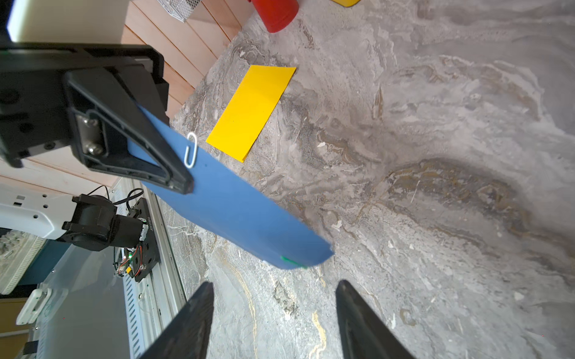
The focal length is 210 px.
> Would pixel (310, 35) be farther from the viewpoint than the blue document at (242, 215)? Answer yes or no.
Yes.
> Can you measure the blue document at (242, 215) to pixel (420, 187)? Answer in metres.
Approximately 0.216 metres.
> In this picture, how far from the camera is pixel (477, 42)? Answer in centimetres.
Approximately 26.6 centimetres.
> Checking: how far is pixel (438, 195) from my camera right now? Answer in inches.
Approximately 9.1 inches.
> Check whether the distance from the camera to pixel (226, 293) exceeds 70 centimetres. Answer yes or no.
No.
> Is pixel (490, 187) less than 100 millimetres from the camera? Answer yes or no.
No.
